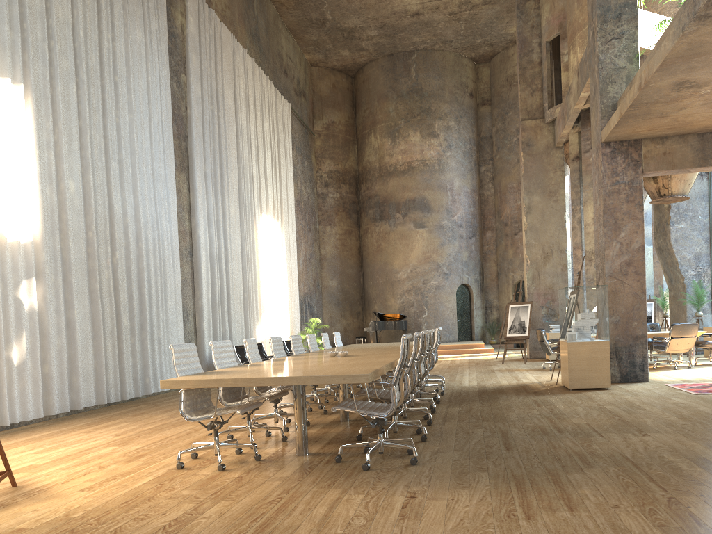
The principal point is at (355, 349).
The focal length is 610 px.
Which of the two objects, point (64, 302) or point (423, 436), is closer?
point (423, 436)

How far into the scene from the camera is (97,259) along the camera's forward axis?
30.8 ft

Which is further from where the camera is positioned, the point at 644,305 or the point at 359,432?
the point at 644,305

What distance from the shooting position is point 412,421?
603 cm

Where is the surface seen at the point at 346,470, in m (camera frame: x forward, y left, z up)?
(4.69, 0.07, -0.93)

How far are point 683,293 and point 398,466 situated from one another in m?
13.8

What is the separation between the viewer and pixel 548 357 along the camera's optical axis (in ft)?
51.8

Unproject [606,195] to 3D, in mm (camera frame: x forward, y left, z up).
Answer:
(9757, -4002, 2457)

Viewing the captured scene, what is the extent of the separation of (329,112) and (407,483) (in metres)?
23.0

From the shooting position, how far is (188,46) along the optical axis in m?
13.0

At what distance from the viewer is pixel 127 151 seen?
10526mm

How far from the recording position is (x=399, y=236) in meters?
23.8

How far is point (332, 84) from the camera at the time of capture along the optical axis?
81.1 ft

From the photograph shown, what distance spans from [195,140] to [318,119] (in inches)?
490

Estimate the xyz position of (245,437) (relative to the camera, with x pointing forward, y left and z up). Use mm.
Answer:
(6401, 1162, -915)

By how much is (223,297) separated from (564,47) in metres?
10.7

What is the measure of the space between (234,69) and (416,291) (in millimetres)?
10981

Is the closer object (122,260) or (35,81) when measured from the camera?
(35,81)

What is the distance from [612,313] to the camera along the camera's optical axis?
387 inches

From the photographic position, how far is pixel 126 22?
414 inches

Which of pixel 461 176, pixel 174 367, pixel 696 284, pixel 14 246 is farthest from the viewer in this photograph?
pixel 461 176

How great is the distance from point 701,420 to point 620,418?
29.4 inches

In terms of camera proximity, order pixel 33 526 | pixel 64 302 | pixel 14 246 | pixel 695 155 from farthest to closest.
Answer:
pixel 695 155
pixel 64 302
pixel 14 246
pixel 33 526
